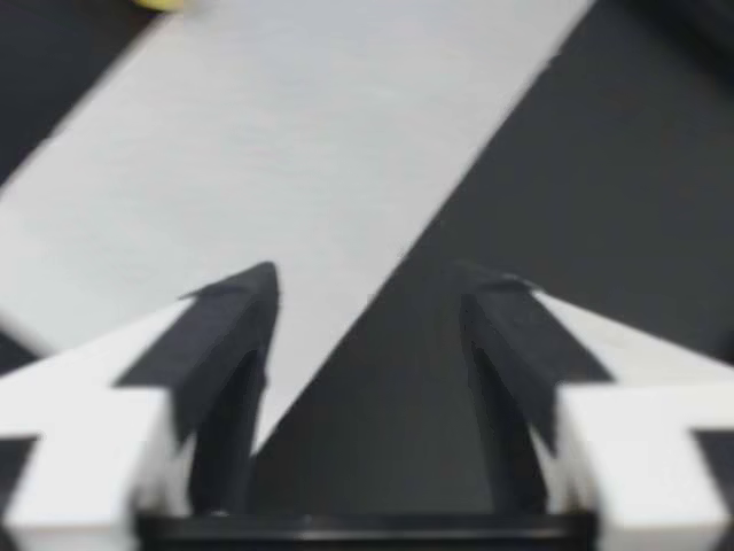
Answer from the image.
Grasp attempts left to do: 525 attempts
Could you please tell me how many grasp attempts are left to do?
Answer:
525 attempts
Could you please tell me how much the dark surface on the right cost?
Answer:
I'm sorry, but its price can't be told from the photo.
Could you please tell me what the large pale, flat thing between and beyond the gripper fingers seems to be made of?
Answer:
Possibly paper or thin cloth
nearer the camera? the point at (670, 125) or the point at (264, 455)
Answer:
point at (264, 455)
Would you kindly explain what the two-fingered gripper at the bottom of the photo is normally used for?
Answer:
It is normally used for grasping and holding objects.
